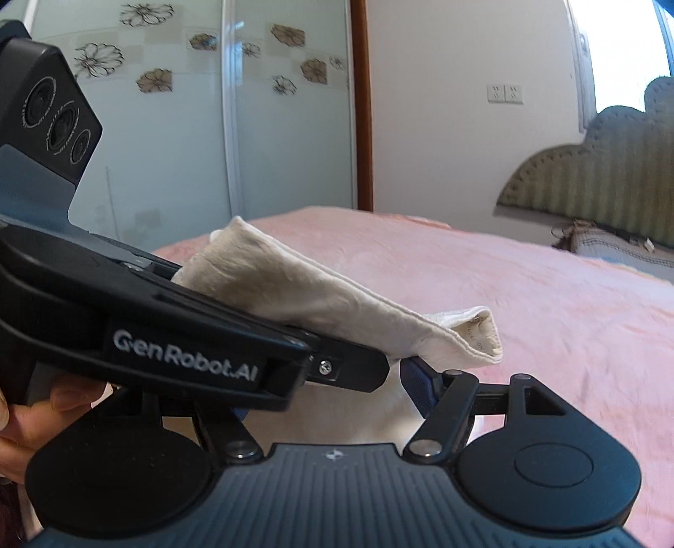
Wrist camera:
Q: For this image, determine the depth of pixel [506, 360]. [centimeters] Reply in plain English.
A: In camera coordinates, pixel [506, 360] has a depth of 30.0 cm.
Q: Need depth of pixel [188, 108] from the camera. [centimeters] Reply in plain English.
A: The distance between the lens and pixel [188, 108] is 93.1 cm.
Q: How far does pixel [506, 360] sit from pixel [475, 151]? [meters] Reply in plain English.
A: Pixel [475, 151] and pixel [506, 360] sit about 1.367 m from each other.
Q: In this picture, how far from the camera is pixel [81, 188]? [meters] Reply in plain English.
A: Measured from the camera, pixel [81, 188] is 0.708 m away.
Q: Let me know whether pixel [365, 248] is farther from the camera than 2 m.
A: No.
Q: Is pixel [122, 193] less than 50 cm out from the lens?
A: No.
